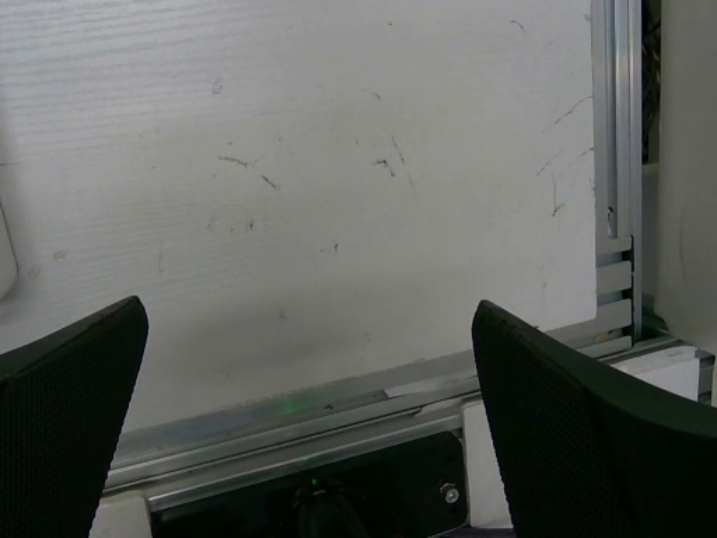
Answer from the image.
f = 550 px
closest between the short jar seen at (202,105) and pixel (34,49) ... Not in the image
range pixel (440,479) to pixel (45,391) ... 321 mm
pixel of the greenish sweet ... Not in this picture
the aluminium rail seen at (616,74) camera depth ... 379 mm
